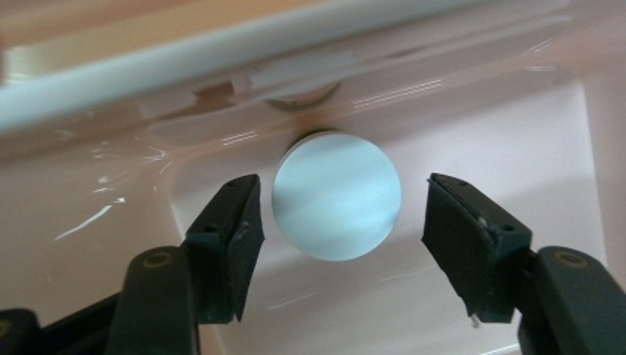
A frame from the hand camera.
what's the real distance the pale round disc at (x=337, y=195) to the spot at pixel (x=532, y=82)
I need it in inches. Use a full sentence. A straight line from the pale round disc at (x=337, y=195) to the spot at pixel (x=532, y=82) would be 4.7 inches long.
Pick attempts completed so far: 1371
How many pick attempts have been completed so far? A total of 1371 pick attempts have been completed so far.
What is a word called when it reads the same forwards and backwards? A word that reads the same forwards and backwards is called a palindrome.
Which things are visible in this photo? A pale round disc, a glossy pale container and two dark gripper fingers are visible.
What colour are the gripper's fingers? Black.
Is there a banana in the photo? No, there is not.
